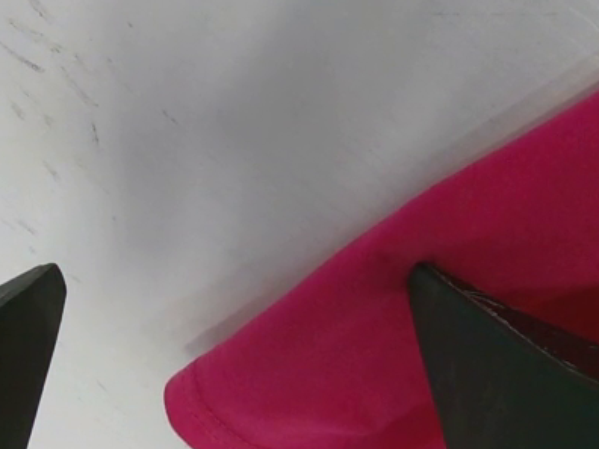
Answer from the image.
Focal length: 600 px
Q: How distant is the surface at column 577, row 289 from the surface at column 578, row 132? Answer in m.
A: Roughly 0.037 m in a straight line.
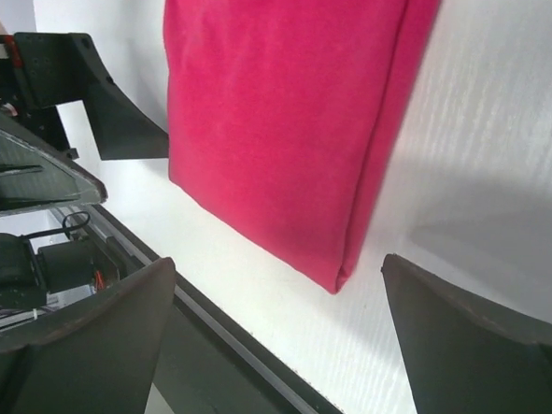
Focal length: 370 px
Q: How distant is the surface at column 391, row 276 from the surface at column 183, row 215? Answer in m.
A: Roughly 0.210 m in a straight line.
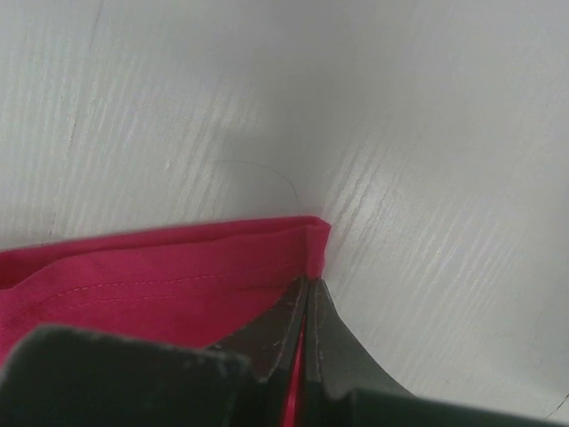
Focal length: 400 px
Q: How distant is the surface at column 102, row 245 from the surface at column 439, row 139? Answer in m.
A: Roughly 0.124 m in a straight line.
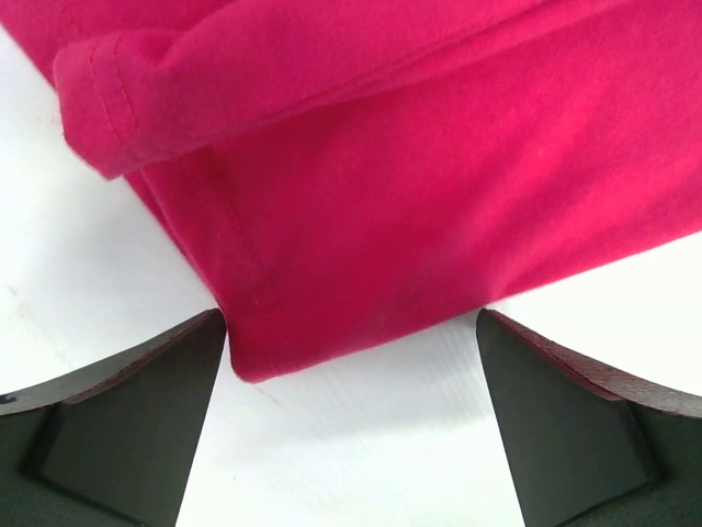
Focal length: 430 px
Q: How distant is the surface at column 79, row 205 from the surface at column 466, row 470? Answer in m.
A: Roughly 0.186 m in a straight line.
